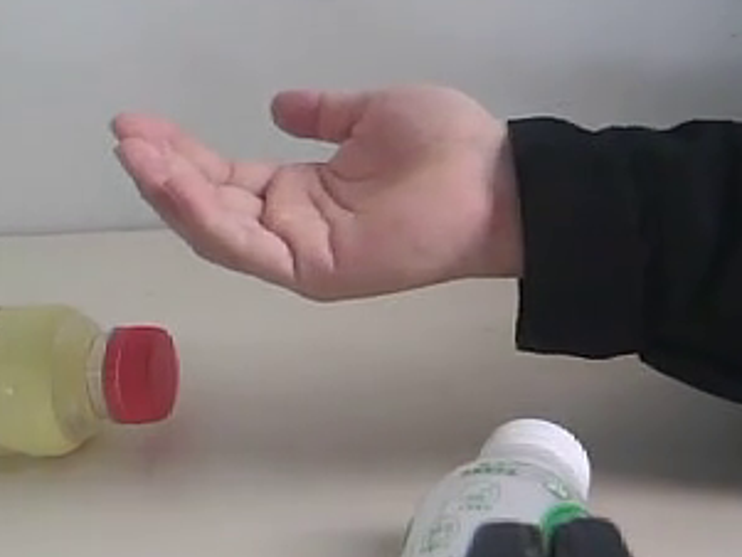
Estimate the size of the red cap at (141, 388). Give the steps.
Actual size ≈ 3.8 cm
Edges: (141, 329), (141, 422)
Apparent size = 422 - 329 = 93 px
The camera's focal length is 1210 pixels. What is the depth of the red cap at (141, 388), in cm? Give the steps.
Depth = focal length * actual size / apparent size = 1210 * 3.8 / 93 = 49.4 cm
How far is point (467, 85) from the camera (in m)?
0.674
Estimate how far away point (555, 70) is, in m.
0.667
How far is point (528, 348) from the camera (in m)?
0.416
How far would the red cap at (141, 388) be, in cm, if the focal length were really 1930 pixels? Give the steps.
Depth = focal length * actual size / apparent size = 1930 * 3.8 / 93 = 78.9 cm
